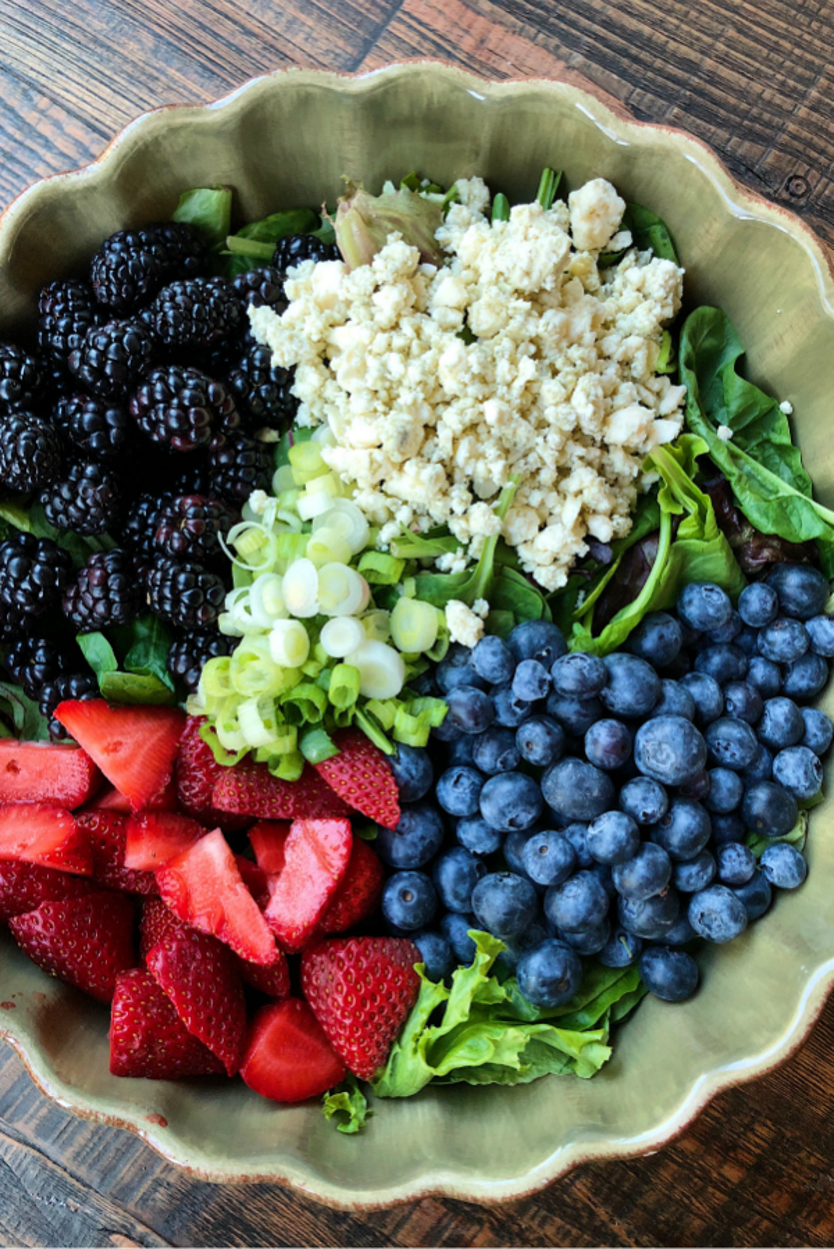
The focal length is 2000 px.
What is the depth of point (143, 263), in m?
0.546
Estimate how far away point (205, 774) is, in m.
0.553
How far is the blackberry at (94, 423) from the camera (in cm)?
54.1
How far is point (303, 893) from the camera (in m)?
0.541
